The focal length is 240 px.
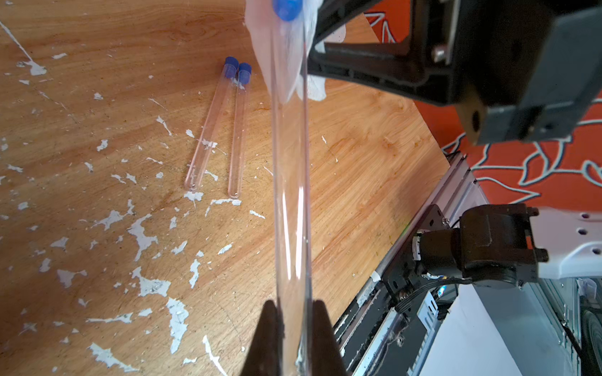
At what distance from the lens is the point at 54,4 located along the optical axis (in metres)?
0.212

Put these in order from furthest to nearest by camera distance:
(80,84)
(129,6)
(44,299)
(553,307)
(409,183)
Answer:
(553,307) → (409,183) → (129,6) → (80,84) → (44,299)

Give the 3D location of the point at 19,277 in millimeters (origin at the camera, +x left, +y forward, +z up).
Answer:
(192, 164, -57)

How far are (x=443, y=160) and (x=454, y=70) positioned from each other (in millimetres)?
497

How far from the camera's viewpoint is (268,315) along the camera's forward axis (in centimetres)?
8.5

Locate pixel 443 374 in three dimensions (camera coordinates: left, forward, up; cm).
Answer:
(-20.2, 35.6, -24.9)

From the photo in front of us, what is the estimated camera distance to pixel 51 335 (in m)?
0.166

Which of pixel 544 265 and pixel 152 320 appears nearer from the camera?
pixel 152 320

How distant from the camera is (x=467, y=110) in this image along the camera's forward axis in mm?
104

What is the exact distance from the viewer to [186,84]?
0.261 m

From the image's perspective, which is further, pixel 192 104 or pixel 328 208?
pixel 328 208

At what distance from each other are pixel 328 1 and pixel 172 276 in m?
0.222

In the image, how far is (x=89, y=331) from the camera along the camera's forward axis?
0.177 m

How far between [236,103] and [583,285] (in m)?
1.195

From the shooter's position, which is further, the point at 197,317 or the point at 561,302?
the point at 561,302

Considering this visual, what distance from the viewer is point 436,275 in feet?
1.219

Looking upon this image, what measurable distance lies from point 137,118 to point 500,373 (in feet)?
2.139

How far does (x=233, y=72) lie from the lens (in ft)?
0.957

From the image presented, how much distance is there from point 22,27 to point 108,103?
8.3 centimetres

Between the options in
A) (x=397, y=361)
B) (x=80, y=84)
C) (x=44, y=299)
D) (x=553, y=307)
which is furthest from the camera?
(x=553, y=307)

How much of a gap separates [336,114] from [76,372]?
37.6 centimetres

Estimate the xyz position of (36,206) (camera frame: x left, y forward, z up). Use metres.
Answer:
(0.196, 0.176, -0.012)

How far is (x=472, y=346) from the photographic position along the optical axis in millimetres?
408
